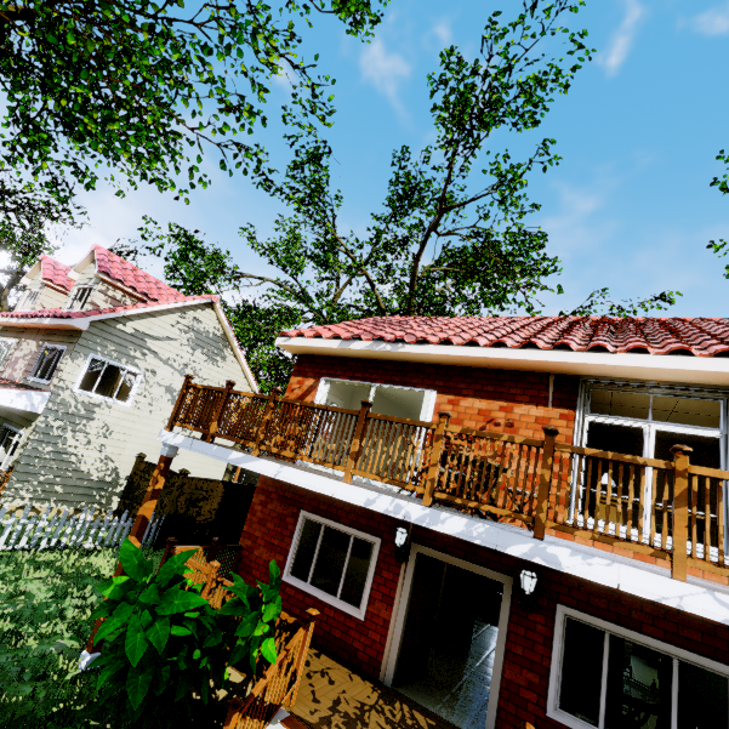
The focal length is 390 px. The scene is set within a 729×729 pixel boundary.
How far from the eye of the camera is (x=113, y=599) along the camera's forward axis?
14.5 feet

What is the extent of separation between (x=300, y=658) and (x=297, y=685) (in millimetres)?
342

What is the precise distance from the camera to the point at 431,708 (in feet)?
20.5

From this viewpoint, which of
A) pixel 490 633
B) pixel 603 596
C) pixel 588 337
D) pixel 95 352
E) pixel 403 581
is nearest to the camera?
pixel 603 596

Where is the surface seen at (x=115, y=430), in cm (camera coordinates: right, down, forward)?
(-914, 240, 1407)

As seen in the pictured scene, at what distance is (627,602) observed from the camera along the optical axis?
5560 mm

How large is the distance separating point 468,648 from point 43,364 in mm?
15943

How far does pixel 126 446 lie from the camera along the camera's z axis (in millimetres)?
14464

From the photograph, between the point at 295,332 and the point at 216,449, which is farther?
the point at 295,332

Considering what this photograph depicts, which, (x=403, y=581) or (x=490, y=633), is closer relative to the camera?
(x=403, y=581)

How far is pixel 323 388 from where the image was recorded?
951 cm

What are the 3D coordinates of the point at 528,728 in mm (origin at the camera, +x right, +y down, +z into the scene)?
(1675, 3734, 4092)

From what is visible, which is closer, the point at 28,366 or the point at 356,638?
the point at 356,638

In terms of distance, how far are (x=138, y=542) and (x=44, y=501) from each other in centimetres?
880

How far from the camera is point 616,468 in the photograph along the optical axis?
10107mm

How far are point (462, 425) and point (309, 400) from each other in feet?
12.5

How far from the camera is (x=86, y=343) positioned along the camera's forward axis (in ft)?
42.8

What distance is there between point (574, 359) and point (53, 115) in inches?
460

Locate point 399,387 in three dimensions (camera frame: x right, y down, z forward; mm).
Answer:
(750, 497, 8422)

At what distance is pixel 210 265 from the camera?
1350 inches

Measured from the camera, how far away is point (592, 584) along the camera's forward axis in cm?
580

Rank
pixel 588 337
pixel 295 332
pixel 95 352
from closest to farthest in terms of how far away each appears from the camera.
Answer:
pixel 588 337
pixel 295 332
pixel 95 352

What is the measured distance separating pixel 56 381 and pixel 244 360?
749 cm
